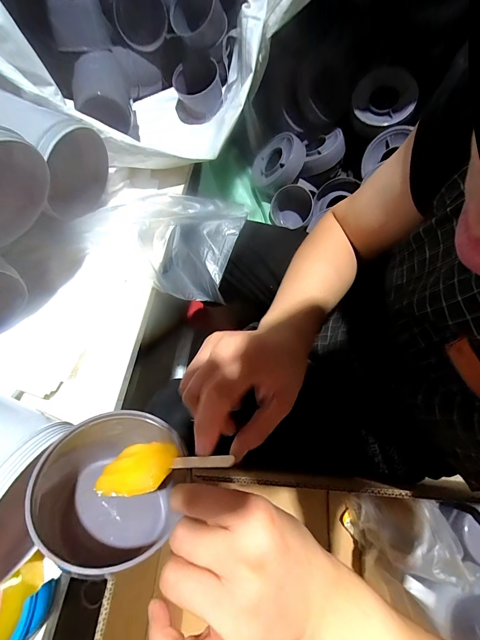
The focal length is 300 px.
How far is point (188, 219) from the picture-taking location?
1.745 ft

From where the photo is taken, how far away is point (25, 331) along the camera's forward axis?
0.475 meters

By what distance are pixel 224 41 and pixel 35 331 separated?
725 mm

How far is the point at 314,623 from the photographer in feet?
0.633

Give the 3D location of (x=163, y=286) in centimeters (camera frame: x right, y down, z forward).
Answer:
(-14.1, -6.3, 55.0)

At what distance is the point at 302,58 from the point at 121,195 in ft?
1.828

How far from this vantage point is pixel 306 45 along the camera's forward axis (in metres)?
0.694

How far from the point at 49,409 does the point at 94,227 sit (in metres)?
0.305

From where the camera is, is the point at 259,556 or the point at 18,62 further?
the point at 18,62

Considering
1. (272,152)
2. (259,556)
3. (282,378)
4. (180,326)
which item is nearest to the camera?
(259,556)

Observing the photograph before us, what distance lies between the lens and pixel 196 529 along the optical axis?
0.197 meters

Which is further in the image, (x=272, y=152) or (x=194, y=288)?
(x=272, y=152)

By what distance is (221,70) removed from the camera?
30.25 inches

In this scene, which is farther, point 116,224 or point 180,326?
point 180,326

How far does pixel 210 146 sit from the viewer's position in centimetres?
81.6

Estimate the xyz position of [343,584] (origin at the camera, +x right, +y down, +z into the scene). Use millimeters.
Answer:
(75, 192, 214)

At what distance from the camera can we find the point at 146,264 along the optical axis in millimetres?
563

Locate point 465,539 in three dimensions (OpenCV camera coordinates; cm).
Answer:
(41.6, 40.4, 54.5)

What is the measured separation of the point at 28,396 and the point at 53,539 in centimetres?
28.2

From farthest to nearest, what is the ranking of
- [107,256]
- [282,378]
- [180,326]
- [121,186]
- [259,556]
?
1. [180,326]
2. [121,186]
3. [107,256]
4. [282,378]
5. [259,556]

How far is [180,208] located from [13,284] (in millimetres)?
279

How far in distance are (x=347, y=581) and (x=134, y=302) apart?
48.6 centimetres

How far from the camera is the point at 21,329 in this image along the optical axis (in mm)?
474
